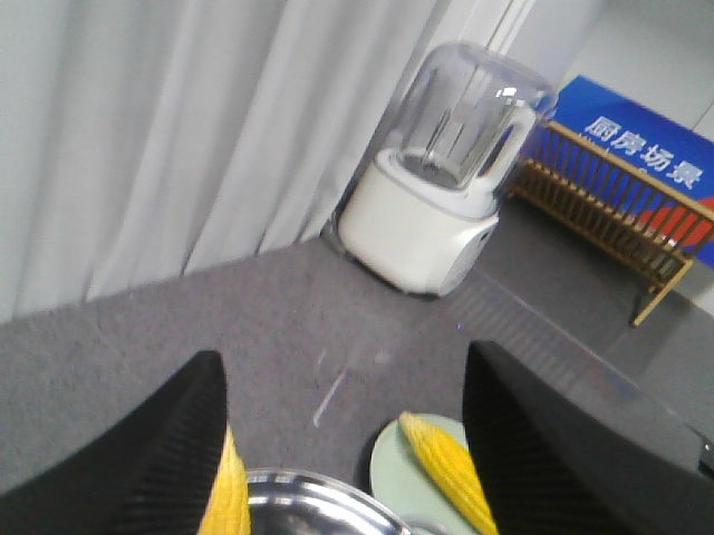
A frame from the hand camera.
The leaning cob located at (229, 490) or the white blender located at (446, 190): which one is farther away from the camera?
the white blender
From this vantage point, how far off is point (331, 359)?
0.670 m
Range to the wooden dish rack located at (614, 213)?
1.175 m
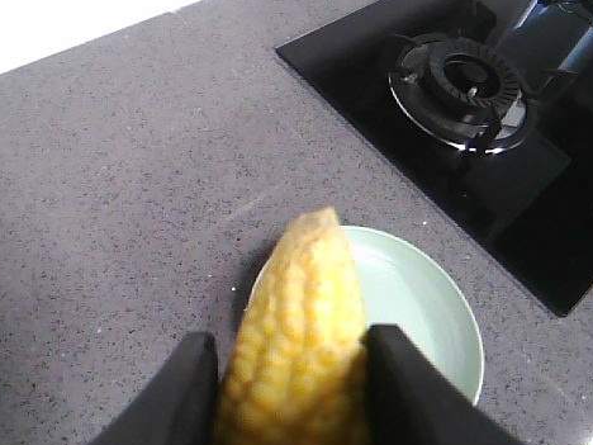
Point (591, 57) or the empty pale-green plate located at (425, 317): which one is farther away from the camera?
point (591, 57)
From this vantage point, how far off is point (4, 150)?
0.546 m
Range to point (50, 439)?
0.431 m
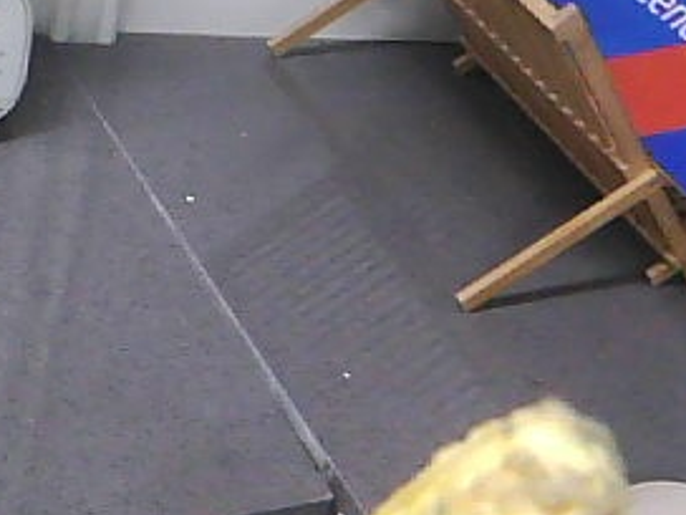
Point (109, 203) or point (92, 49): which one is farther away from the camera?
point (92, 49)
From this vantage point, how far off is point (8, 1)?
0.988 m
Range to point (190, 460)?
0.823 m
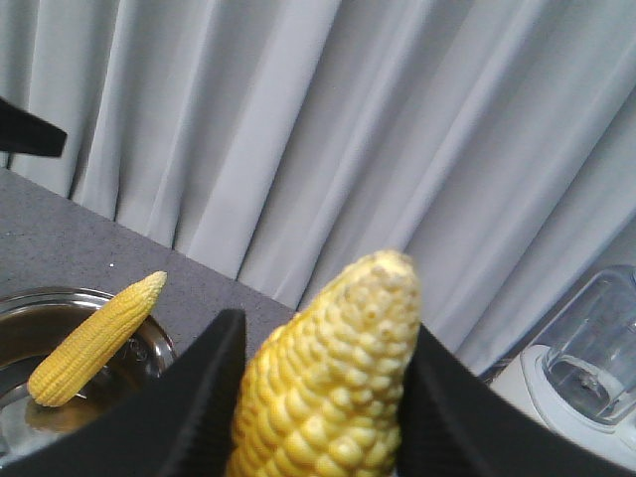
The cob located at (338, 378) or point (194, 439): which one is farther away from the camera?
the cob located at (338, 378)
From this vantage point, how far off is point (43, 291)?
0.569 m
Range to point (185, 207)?
0.869 m
